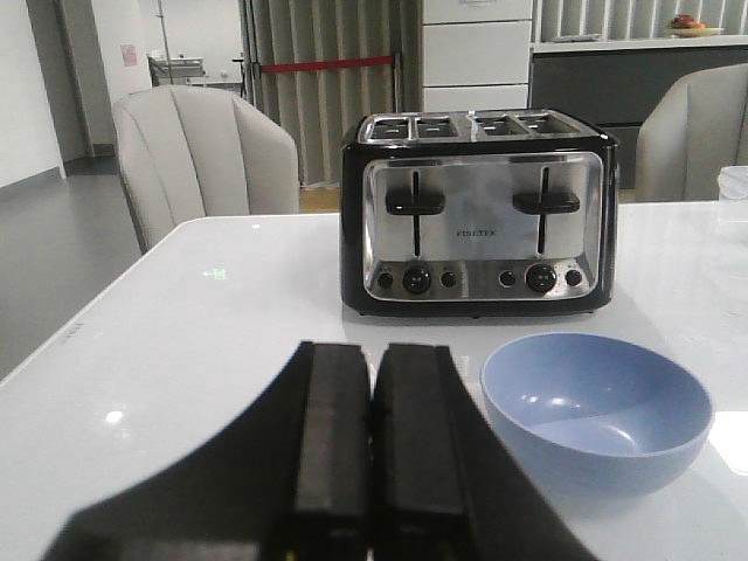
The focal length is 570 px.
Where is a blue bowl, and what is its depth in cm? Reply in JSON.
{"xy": [596, 414], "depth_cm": 40.6}
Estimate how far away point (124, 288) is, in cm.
68.2
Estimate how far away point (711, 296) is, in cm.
60.0
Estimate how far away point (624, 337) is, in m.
0.527
